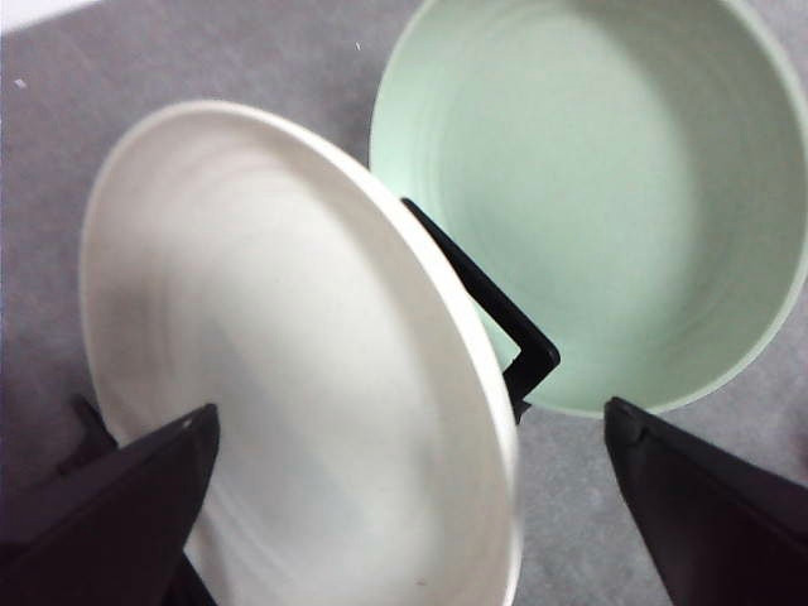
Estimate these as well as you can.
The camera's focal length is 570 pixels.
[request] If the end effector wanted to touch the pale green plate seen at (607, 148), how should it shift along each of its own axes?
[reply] 80 mm to the right, then 48 mm up, then 144 mm forward.
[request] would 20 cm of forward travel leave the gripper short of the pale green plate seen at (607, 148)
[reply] No.
